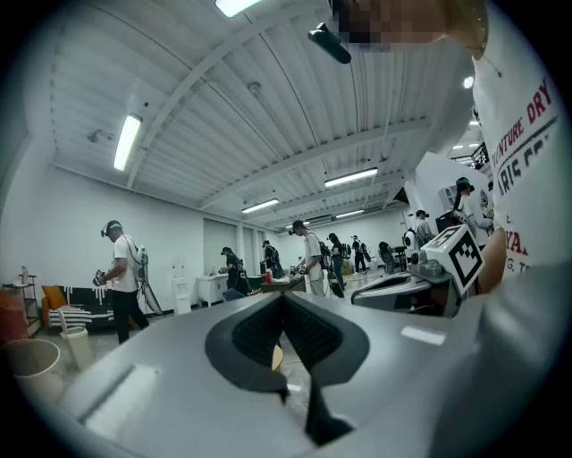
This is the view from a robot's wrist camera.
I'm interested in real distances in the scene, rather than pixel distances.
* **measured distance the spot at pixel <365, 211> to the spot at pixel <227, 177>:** 474 cm
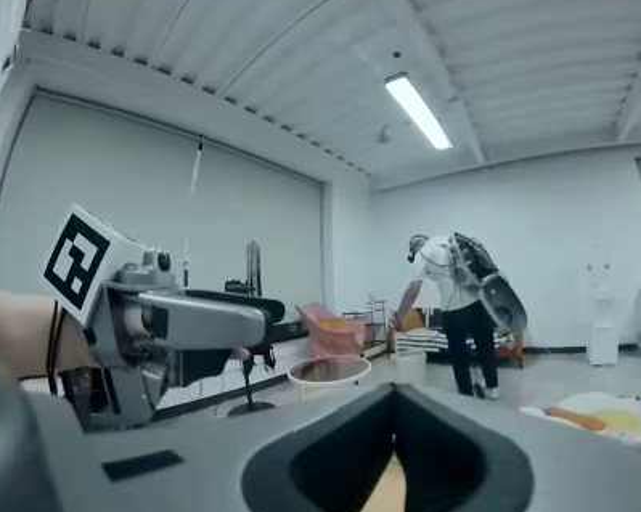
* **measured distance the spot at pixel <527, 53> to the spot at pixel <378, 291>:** 362 cm
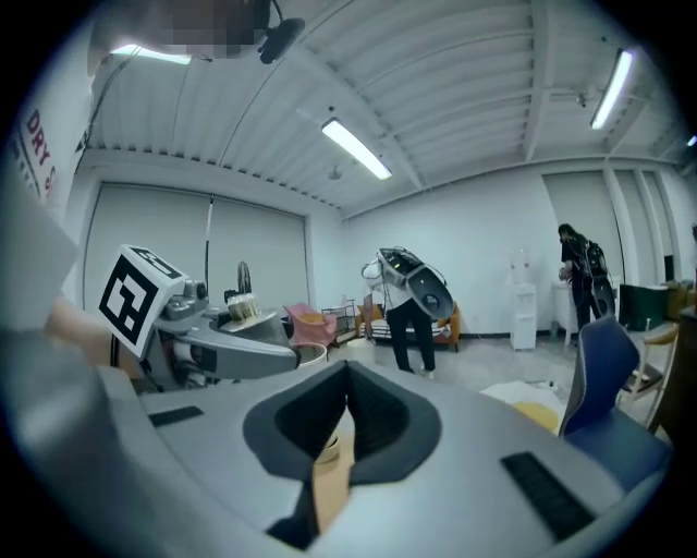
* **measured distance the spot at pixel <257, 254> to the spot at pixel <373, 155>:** 223 cm
